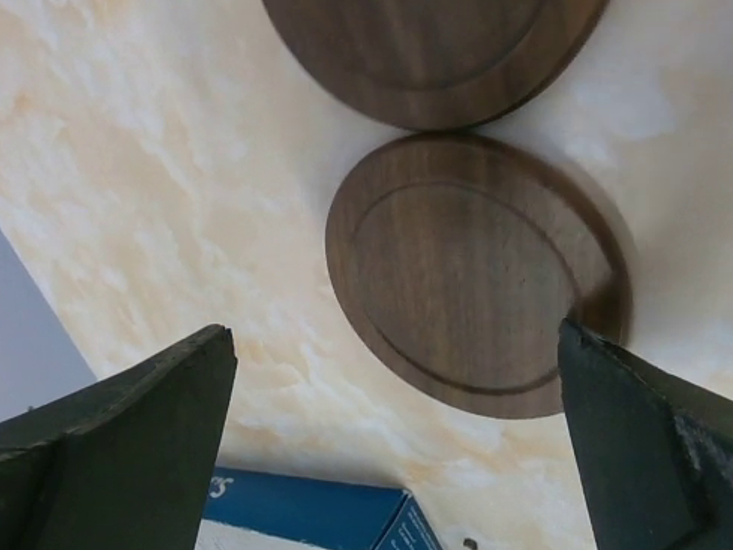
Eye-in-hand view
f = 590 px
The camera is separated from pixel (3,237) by 34.2 centimetres.
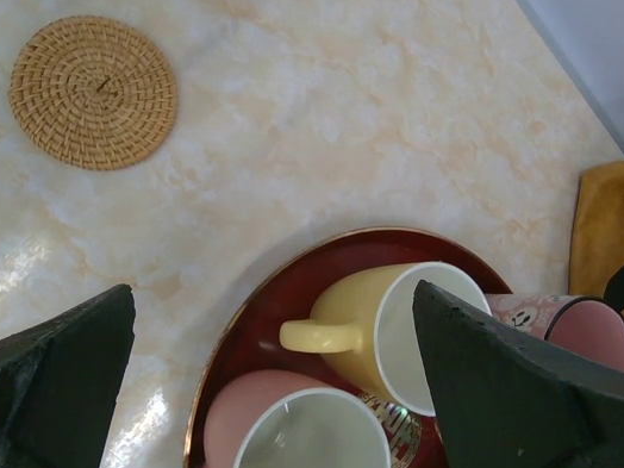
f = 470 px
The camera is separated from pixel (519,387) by 8.7 centimetres.
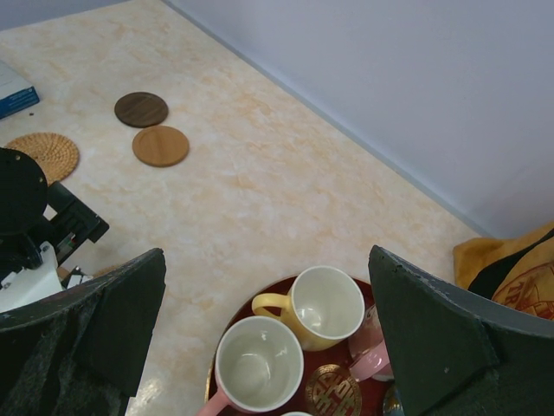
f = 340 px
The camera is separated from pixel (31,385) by 6.6 centimetres.
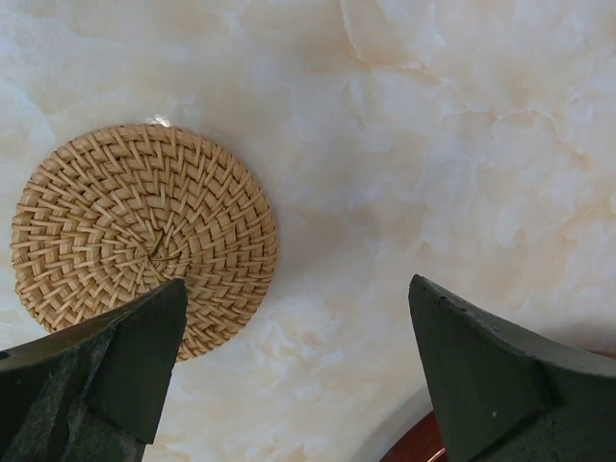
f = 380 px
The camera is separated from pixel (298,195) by 16.0 centimetres.
